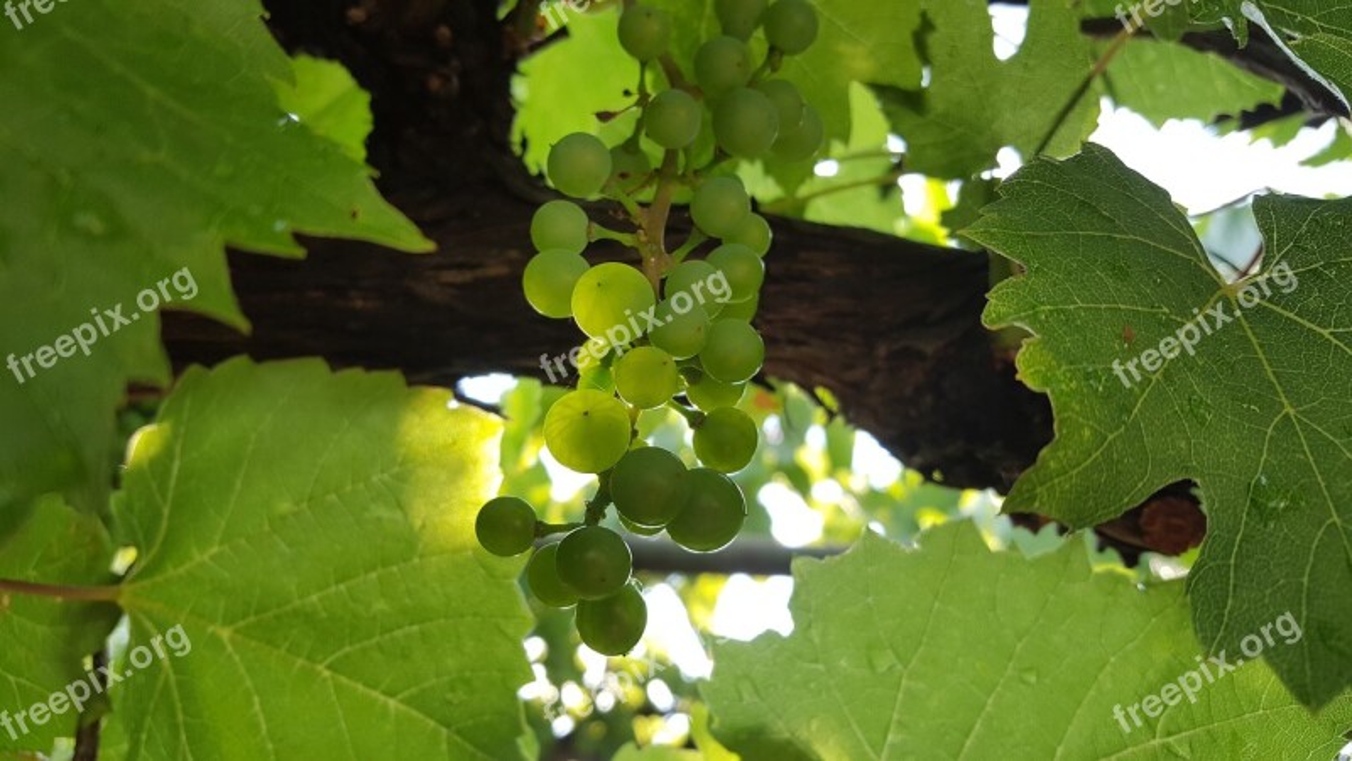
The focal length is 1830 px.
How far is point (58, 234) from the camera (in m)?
0.236
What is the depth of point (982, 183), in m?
0.300
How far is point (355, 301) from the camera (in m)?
0.296
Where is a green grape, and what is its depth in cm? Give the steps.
Pixel: (587, 430)
Edge pixels: (545, 430), (629, 430)
Size in pixels = 629 - 545 = 84 px
Physical size: about 1.1 cm
Distance = focal length * physical size / size in pixels = 1830 * 1.1 / 84 = 24.0 cm
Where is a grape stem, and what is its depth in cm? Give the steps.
Pixel: (658, 224)
Edge pixels: (653, 291), (668, 151)
Size in pixels = sqrt((668 - 653)^2 + (291 - 151)^2) = 141 px
Physical size: about 2.0 cm
Distance = focal length * physical size / size in pixels = 1830 * 2.0 / 141 = 26.0 cm
